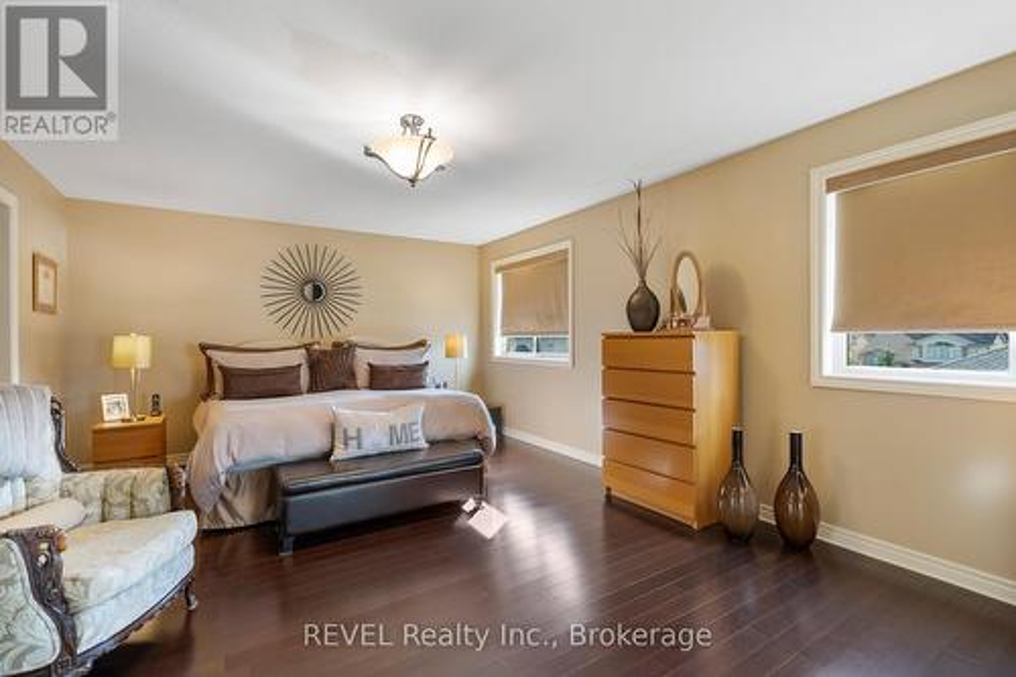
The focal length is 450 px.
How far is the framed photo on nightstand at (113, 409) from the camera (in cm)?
349.8
